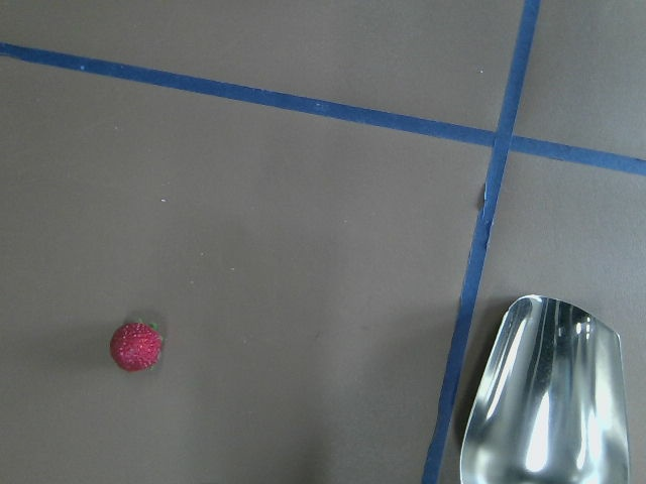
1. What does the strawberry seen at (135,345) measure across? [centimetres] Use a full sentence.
From the image, the width of the strawberry seen at (135,345) is estimated at 3.0 cm.
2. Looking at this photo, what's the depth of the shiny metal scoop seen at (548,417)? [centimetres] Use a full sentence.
The camera is separated from the shiny metal scoop seen at (548,417) by 29.2 cm.
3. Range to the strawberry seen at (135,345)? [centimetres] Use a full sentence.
Relative to the camera, the strawberry seen at (135,345) sits at a depth of 29.7 cm.
